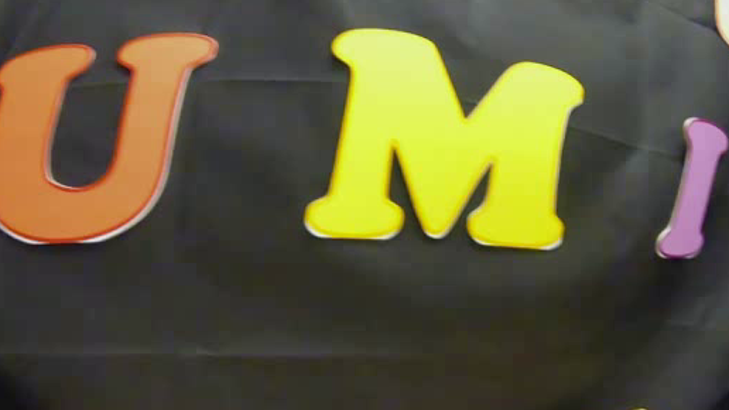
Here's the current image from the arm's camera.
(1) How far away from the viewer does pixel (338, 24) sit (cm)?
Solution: About 55.6 cm.
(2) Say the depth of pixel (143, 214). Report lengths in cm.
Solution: The camera is 51.3 cm from pixel (143, 214).
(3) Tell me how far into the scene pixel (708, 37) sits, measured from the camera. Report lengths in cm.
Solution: The camera is 66.9 cm from pixel (708, 37).
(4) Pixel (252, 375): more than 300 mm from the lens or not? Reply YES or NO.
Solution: YES
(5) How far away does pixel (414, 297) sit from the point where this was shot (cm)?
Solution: About 58.2 cm from the camera.
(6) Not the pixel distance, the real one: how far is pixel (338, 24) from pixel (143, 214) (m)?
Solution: I get 0.349 m.
